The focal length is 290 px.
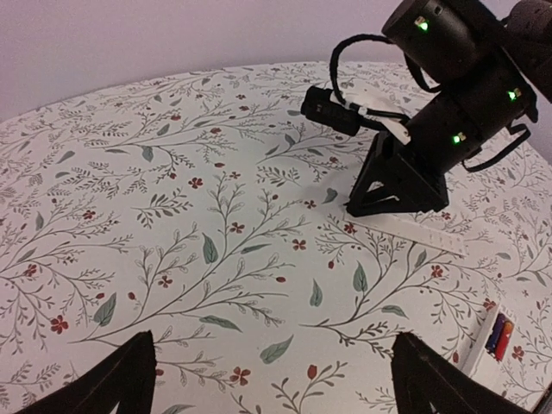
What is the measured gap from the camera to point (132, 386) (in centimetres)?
7.7

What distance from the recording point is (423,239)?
0.29 m

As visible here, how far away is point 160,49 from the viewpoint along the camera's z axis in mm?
485

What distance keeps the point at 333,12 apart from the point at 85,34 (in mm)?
515

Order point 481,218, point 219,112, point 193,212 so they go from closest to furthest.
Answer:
point 193,212
point 481,218
point 219,112

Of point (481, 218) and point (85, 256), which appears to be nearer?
point (85, 256)

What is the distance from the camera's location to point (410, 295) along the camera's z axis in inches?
9.67

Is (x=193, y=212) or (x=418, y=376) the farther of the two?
(x=193, y=212)

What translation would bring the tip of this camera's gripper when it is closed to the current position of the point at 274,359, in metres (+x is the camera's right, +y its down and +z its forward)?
(0.001, 0.067, 0.109)

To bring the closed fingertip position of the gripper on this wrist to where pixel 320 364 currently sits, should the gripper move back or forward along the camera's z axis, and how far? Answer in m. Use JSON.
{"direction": "forward", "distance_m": 0.108}

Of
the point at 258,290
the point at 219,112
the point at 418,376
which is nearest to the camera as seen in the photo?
the point at 418,376

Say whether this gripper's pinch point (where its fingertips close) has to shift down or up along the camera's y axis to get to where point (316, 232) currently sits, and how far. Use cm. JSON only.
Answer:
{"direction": "up", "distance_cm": 2.3}

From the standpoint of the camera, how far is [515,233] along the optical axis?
0.31m

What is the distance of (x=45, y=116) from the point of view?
41.3 cm

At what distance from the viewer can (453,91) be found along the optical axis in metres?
0.18

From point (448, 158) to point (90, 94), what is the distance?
58.4 cm

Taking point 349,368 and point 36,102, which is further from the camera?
point 36,102

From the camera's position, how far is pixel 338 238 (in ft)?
0.94

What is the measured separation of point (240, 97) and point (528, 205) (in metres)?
0.51

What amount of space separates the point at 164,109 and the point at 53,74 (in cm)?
26.4

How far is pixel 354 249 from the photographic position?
0.28m

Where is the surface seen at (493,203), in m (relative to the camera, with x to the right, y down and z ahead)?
(0.317, 0.000, 0.343)

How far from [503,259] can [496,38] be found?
0.854ft

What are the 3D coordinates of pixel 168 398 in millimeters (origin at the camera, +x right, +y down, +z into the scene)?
(-77, 143, 174)

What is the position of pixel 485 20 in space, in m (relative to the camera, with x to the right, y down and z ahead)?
(0.141, -0.122, 0.134)

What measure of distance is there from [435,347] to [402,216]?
5.88 inches

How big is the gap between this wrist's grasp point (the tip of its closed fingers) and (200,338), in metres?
0.14
